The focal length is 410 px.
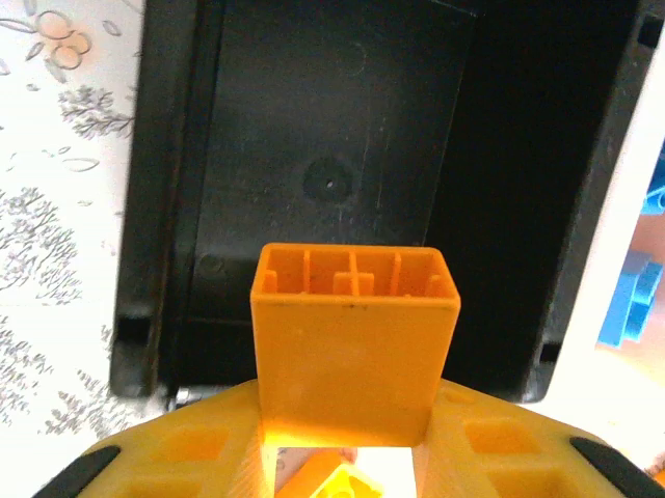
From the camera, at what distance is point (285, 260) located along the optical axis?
2.90 inches

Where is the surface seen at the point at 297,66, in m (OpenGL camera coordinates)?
(-0.015, 0.070, -0.153)

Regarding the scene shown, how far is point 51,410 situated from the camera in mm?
164

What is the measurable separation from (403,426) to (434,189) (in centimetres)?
12.0

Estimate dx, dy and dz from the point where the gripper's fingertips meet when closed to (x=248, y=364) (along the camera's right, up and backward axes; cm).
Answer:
(-3.3, -0.7, -5.1)

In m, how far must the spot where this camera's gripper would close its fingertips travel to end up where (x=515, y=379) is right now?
0.06

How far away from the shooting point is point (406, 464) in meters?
0.22

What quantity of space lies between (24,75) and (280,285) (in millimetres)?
128

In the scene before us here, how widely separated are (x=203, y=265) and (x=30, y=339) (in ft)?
0.23

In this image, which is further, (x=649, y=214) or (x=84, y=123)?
(x=649, y=214)

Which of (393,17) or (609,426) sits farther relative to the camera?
(609,426)

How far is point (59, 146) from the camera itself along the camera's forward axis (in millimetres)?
142

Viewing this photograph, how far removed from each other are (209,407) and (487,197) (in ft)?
0.37

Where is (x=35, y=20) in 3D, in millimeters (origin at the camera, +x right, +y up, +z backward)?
(-98, 75, -131)

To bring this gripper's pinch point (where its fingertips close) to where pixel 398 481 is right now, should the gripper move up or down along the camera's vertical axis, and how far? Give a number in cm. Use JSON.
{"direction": "down", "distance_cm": 9.3}

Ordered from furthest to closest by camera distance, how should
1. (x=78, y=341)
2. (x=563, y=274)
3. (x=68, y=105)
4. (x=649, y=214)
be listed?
(x=649, y=214) → (x=78, y=341) → (x=68, y=105) → (x=563, y=274)

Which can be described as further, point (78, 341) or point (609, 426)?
point (609, 426)

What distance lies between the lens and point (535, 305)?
118 mm

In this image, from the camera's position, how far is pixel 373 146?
16.7 cm

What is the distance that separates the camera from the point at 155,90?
0.254 ft

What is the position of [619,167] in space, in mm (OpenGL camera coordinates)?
(77, 22, -108)

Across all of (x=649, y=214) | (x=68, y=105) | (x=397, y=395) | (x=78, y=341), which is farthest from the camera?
(x=649, y=214)

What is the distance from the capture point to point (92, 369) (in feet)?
0.54

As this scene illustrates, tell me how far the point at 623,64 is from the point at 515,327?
0.08m

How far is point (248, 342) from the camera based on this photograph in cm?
15.9

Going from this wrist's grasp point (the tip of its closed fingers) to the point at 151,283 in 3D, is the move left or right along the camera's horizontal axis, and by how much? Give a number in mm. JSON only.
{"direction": "left", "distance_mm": 41}

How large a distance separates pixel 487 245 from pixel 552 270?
28 mm
